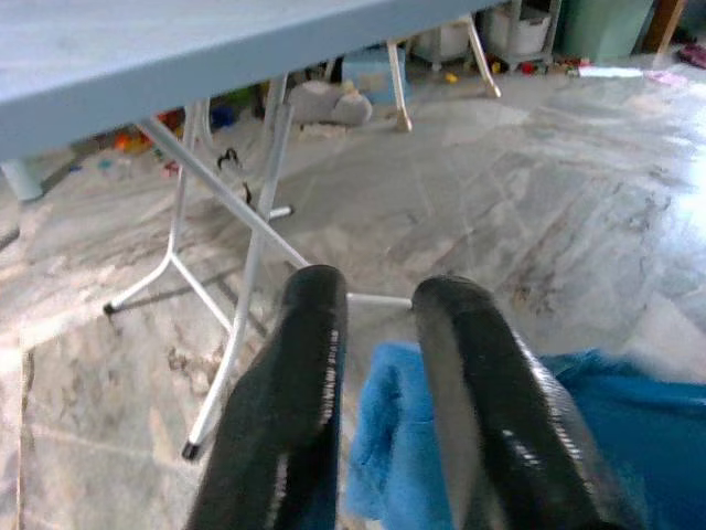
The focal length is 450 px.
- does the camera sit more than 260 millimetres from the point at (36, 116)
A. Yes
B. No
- A
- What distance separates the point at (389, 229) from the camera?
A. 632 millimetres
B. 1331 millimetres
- B
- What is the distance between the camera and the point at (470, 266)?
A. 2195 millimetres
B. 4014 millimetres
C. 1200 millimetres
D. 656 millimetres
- C
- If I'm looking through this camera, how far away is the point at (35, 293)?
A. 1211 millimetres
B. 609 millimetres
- A
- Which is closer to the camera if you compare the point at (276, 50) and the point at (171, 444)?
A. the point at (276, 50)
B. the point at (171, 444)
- A
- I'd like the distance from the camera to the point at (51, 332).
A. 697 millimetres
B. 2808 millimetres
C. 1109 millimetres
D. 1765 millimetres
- C
